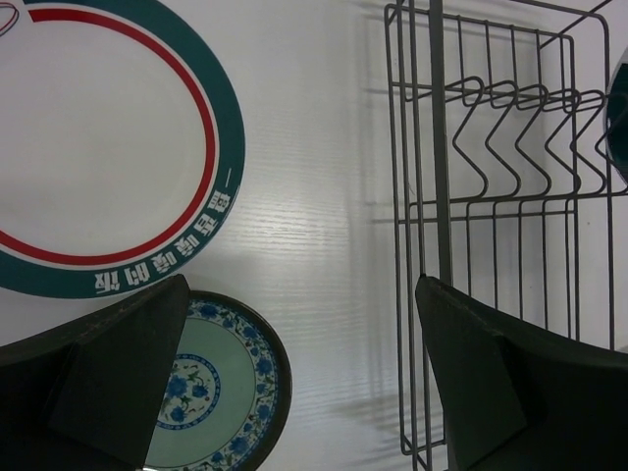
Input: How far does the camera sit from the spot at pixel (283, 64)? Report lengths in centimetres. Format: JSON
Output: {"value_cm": 29.2}
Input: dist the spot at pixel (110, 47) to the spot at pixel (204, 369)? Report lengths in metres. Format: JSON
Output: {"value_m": 0.228}
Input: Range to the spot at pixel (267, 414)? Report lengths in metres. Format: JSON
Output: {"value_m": 0.286}
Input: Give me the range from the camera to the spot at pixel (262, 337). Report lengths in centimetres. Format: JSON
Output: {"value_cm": 28.2}
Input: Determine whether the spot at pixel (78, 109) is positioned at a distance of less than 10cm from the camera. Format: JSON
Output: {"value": false}
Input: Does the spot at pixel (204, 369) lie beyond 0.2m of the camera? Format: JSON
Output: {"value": true}
